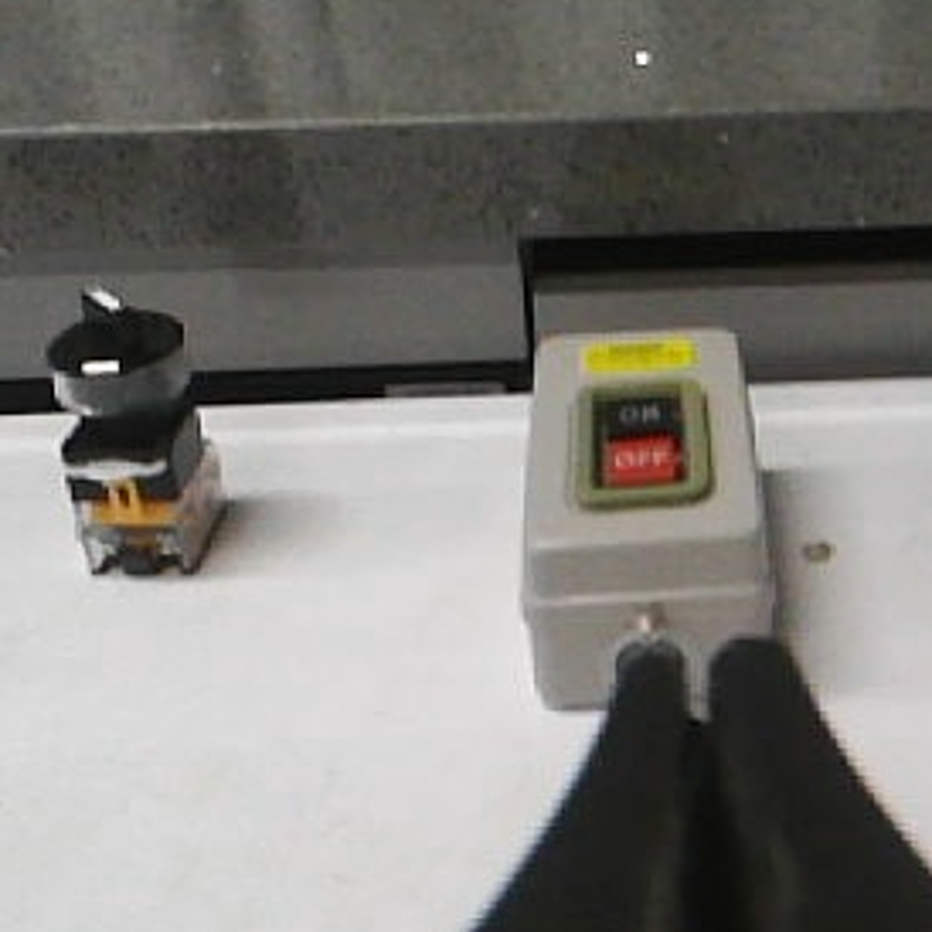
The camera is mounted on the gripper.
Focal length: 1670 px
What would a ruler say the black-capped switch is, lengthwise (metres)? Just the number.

0.075

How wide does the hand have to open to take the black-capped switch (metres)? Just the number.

0.036

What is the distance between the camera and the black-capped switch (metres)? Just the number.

0.436

